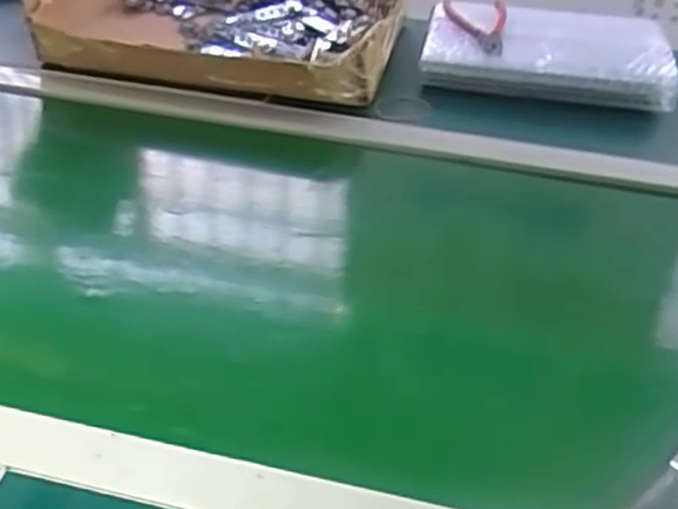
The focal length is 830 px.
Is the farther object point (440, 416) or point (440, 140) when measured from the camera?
point (440, 416)

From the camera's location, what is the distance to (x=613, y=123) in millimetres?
869

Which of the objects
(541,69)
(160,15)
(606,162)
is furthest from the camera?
(160,15)

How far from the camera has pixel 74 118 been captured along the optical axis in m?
0.893

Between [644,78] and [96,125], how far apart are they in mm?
588

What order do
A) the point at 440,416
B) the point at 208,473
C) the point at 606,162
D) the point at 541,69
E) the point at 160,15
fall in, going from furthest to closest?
1. the point at 440,416
2. the point at 160,15
3. the point at 541,69
4. the point at 606,162
5. the point at 208,473

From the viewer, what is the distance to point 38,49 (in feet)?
2.954

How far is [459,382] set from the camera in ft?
4.339

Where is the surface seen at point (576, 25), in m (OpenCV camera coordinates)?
(0.287, -0.276, 0.989)

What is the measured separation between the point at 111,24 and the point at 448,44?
1.373 feet

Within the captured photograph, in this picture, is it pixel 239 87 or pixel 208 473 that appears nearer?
pixel 208 473

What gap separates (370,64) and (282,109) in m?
0.103

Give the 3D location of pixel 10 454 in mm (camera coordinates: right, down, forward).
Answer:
(-195, 119, 495)

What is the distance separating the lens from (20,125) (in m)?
1.986

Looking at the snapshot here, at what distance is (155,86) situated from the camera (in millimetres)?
886

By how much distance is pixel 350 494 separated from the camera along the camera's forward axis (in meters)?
0.481

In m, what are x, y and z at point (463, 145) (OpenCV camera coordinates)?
(0.123, -0.108, 0.814)

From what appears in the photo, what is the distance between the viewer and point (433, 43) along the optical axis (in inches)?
36.23

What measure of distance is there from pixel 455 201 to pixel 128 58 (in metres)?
0.381

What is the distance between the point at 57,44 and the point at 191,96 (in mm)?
158

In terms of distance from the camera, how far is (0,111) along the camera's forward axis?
1.915 m

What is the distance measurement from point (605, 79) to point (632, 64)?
1.22 inches

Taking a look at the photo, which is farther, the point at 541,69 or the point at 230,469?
the point at 541,69
